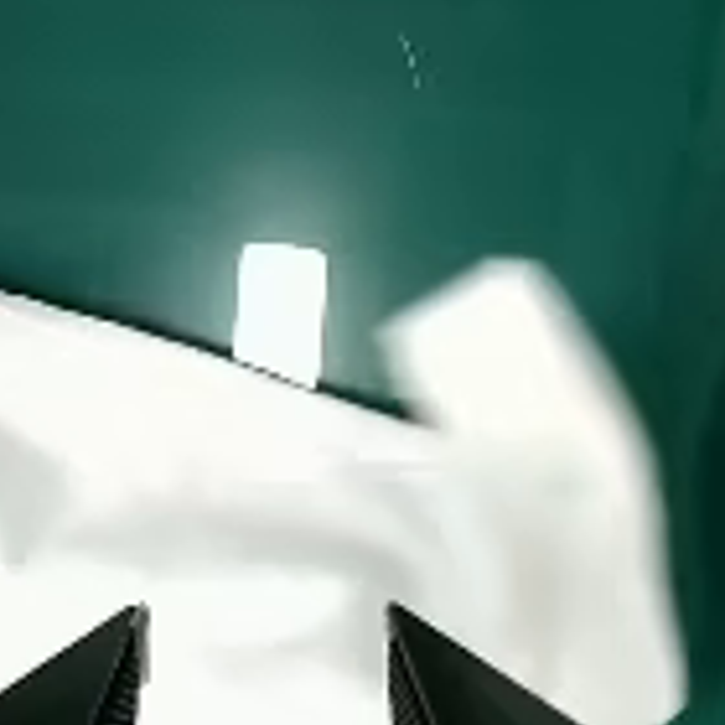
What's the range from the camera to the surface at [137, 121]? 28.1 cm
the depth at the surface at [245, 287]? 27.9 cm
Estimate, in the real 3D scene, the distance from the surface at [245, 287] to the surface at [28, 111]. 7.0 cm
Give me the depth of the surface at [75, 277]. 28.8 cm
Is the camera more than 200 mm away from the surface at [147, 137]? Yep
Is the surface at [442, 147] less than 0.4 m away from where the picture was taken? Yep
